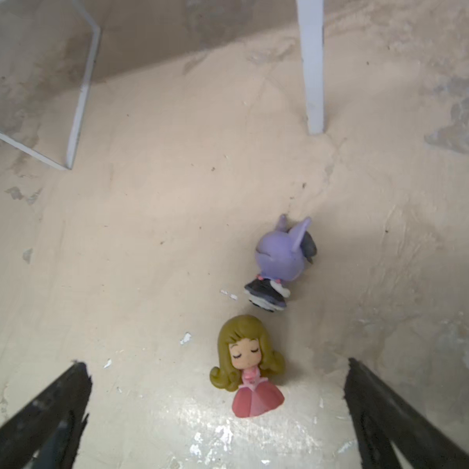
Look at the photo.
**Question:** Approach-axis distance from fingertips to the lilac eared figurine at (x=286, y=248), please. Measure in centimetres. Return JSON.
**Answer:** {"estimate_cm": 8.4}

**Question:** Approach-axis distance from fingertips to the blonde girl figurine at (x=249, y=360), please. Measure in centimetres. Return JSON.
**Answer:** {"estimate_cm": 5.4}

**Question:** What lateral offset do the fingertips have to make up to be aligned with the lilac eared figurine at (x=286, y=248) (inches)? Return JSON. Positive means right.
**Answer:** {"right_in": 1.8}

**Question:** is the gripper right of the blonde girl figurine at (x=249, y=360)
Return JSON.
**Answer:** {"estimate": false}

